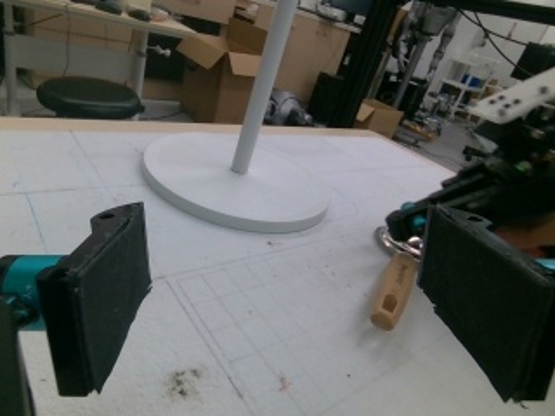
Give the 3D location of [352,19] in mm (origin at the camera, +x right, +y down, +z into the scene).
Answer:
(706, -1780, 3610)

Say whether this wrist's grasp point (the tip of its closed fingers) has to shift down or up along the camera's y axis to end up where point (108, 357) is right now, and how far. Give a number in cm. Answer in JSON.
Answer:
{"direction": "down", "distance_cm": 2.2}

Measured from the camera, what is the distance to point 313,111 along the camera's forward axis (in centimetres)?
345.9

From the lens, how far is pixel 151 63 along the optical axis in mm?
2489

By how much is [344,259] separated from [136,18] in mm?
1526

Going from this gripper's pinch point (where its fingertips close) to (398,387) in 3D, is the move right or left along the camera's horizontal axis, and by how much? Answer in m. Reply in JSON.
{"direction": "right", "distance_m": 0.073}

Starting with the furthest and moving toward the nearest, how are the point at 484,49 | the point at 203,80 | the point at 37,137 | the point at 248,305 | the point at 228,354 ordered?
1. the point at 484,49
2. the point at 203,80
3. the point at 37,137
4. the point at 248,305
5. the point at 228,354

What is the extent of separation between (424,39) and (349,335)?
3788 mm

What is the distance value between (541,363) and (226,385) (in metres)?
0.166

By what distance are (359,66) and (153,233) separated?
4.621 feet

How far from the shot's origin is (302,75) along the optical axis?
11.031 feet

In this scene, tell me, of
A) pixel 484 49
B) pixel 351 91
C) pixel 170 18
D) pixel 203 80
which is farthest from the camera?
pixel 484 49

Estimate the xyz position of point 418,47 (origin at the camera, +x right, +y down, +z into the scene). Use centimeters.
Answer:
(127.2, -145.3, 350.2)

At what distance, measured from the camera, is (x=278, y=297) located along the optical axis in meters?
0.276

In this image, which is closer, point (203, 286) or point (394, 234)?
point (203, 286)

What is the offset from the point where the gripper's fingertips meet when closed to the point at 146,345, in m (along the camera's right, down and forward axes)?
(-0.075, 0.071, 0.093)

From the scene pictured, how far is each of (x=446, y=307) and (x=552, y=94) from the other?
25.3cm

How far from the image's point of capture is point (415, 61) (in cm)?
351.6

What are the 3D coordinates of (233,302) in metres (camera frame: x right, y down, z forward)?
(-0.031, 0.065, 0.258)

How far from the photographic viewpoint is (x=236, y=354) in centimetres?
22.1

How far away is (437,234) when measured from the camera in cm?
10.0

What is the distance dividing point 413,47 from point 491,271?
394.4 centimetres

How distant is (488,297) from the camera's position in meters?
0.080

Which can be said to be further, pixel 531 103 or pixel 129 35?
pixel 129 35

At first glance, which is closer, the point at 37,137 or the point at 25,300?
the point at 25,300

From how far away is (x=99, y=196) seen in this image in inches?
12.58

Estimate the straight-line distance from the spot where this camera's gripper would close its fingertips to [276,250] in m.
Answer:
0.215
